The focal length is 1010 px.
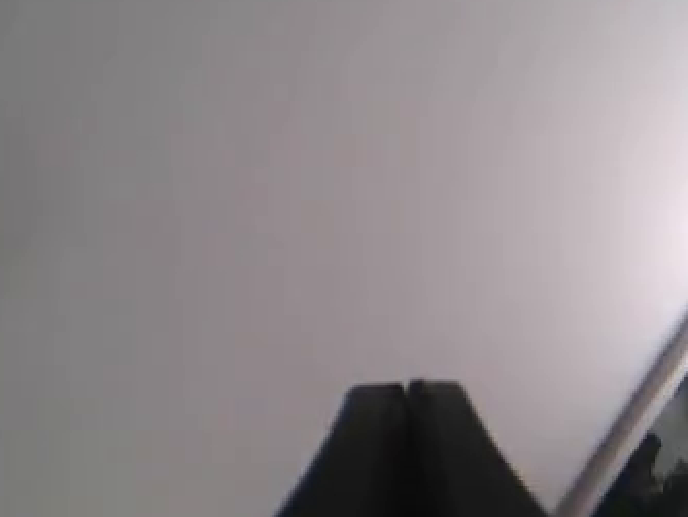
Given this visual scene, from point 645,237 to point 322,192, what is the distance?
23.10 inches

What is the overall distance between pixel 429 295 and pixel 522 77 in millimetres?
261

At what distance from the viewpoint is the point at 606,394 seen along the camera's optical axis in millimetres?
1520

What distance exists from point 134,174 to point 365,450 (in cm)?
71.8

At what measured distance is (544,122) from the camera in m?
1.073

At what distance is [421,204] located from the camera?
1.025 metres

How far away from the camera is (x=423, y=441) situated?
0.337 feet

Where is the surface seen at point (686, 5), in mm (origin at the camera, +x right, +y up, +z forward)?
(386, 285, 1111)

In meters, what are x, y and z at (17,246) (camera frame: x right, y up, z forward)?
(-0.239, 0.010, 0.763)

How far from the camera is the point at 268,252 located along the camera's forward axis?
923mm

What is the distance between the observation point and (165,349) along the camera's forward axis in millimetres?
902

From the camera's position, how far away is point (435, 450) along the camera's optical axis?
0.101 m

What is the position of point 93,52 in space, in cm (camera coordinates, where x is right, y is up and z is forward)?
(-17.7, 14.6, 72.1)

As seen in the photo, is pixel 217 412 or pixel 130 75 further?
pixel 217 412

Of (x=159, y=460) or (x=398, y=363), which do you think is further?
(x=398, y=363)

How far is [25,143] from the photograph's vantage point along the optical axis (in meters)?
0.726

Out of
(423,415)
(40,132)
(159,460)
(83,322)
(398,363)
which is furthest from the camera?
(398,363)

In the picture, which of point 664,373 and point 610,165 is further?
point 664,373

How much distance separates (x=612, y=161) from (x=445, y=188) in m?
0.270

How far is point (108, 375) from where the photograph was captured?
87.6 cm

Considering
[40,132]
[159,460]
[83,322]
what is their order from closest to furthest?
1. [40,132]
2. [83,322]
3. [159,460]

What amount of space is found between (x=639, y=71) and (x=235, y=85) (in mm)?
536

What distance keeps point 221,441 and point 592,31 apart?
22.08 inches
